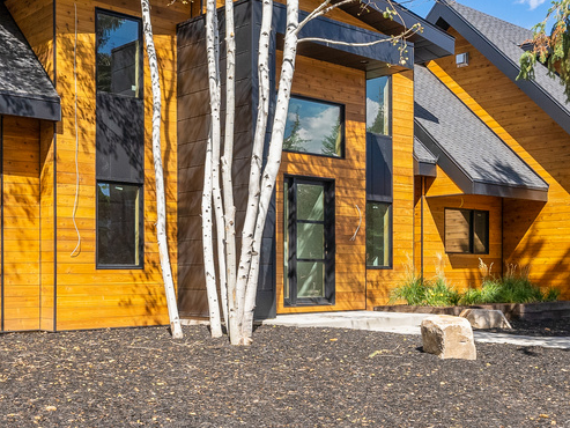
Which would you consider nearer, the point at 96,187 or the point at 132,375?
the point at 132,375

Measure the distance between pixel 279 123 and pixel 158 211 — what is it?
200cm

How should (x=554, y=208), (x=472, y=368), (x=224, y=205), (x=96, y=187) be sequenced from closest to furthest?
(x=472, y=368)
(x=224, y=205)
(x=96, y=187)
(x=554, y=208)

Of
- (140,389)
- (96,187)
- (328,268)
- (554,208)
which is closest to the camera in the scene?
(140,389)

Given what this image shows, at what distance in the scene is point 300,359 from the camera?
8.01 metres

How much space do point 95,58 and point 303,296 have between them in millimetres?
5013

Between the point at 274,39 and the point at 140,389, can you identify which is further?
the point at 274,39

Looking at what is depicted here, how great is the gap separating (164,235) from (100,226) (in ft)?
5.87

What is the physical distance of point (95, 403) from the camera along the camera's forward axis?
6029 mm

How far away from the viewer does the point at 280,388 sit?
265 inches

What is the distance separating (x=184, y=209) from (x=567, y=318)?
739cm

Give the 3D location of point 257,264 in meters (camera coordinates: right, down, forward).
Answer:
(-0.33, 0.58, 8.89)

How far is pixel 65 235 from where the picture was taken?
34.6ft

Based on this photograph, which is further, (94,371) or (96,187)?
(96,187)

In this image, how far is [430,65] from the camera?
1786cm

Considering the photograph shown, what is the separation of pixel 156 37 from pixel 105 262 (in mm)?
3587

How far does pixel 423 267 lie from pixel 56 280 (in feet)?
24.5

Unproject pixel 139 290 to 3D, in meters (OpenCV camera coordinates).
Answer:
(-2.17, 1.14, 11.31)

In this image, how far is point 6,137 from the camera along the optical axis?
10.4m

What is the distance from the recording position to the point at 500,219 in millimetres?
16333

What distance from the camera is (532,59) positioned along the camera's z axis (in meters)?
7.54

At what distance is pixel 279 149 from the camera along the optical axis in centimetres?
899

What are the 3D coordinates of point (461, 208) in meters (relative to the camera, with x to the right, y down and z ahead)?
(3.52, -0.11, 15.62)
